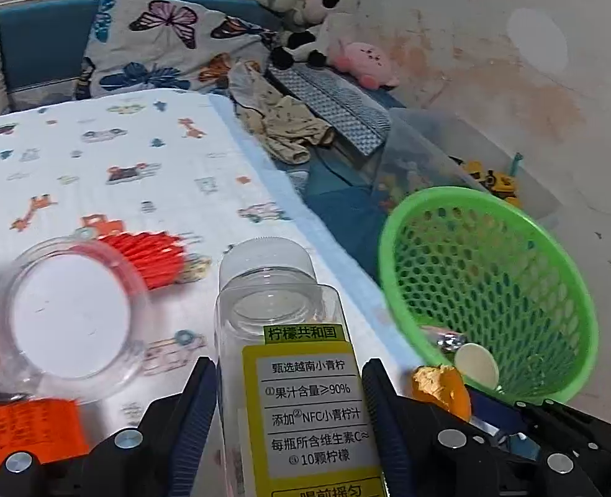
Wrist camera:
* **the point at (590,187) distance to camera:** 74.5 centimetres.
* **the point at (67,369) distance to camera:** 18.4 centimetres.
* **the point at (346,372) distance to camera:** 10.3 centimetres.
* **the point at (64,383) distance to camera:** 18.5 centimetres.
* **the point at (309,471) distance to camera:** 8.2 centimetres.
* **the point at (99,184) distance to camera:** 32.0 centimetres.
